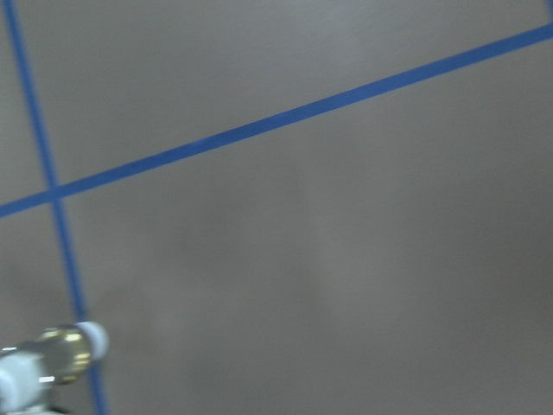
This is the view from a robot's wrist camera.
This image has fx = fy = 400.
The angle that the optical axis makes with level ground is 83°.
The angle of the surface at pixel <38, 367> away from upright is 18°.
